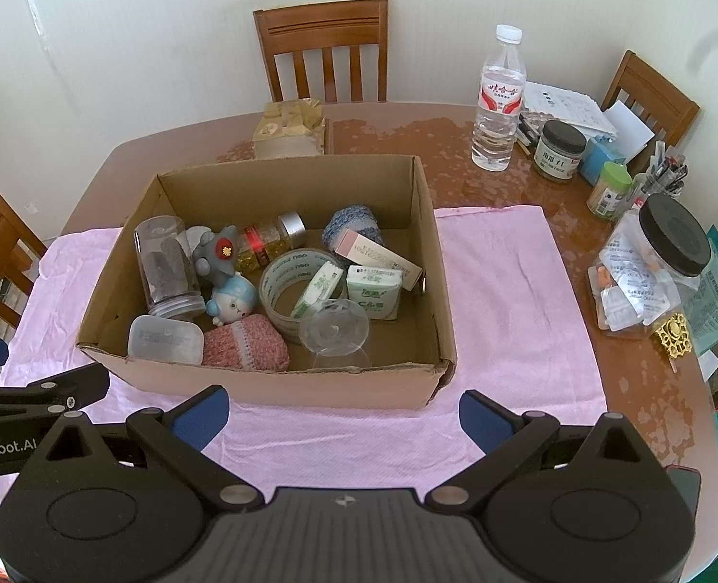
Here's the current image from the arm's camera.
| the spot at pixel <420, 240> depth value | 13.0 inches |
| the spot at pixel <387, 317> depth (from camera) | 13.2 inches |
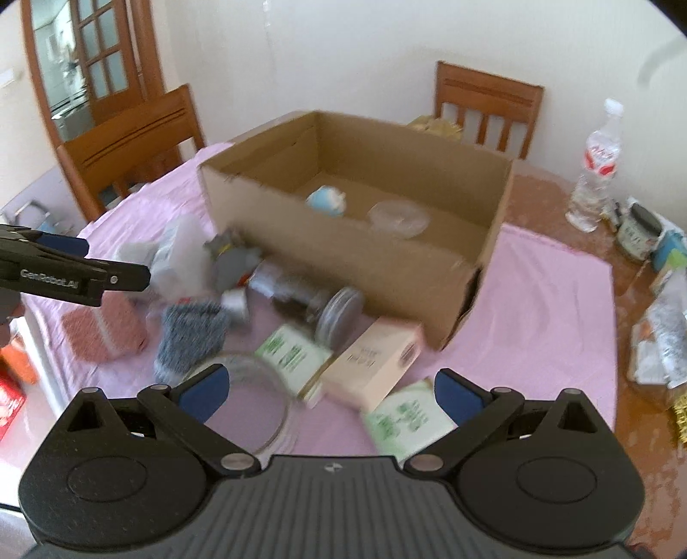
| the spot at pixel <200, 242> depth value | 12.2 inches |
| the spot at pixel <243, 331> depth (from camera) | 11.0 inches |
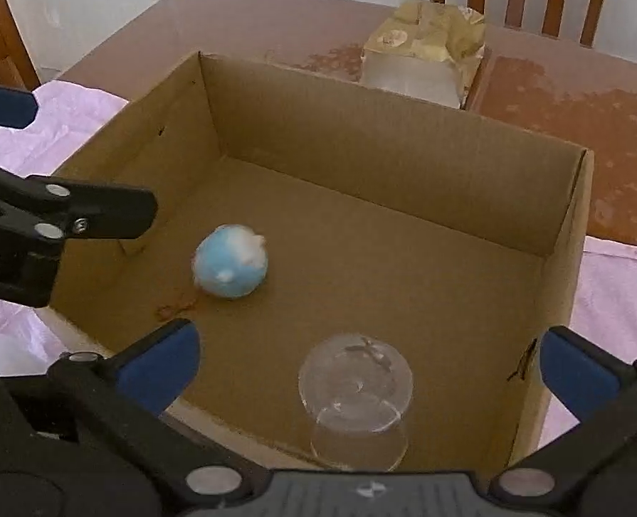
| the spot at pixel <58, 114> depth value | 20.0 inches |
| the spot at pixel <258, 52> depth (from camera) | 21.8 inches |
